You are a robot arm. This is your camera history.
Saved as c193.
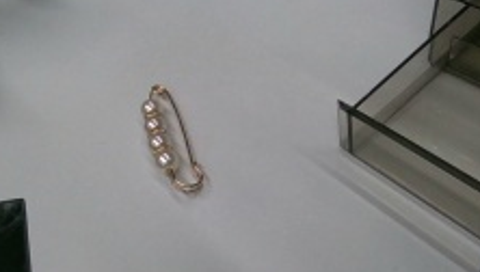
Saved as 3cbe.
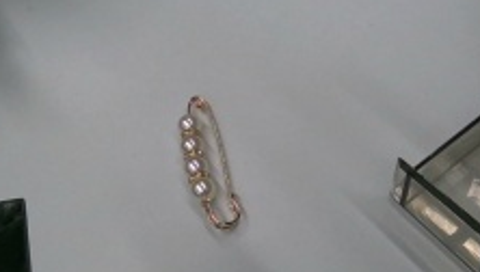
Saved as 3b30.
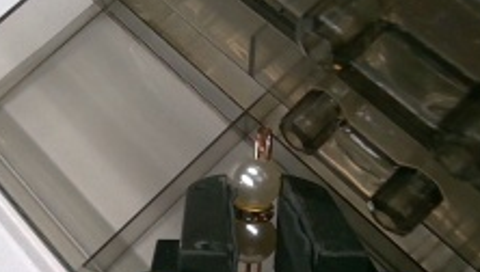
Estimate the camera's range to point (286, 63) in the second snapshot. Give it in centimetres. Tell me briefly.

I'd estimate 25.3 centimetres.

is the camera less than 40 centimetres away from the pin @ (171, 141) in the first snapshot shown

Yep.

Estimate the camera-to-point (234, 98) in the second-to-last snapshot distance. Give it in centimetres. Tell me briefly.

Its depth is about 24.5 centimetres.

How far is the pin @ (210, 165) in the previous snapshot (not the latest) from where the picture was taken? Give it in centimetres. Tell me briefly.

Roughly 22.4 centimetres.

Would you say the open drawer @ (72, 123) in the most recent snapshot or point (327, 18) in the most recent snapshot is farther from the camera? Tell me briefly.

The more distant is the open drawer @ (72, 123) in the most recent snapshot.

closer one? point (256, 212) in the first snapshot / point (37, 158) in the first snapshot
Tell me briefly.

Looks like point (256, 212) in the first snapshot.

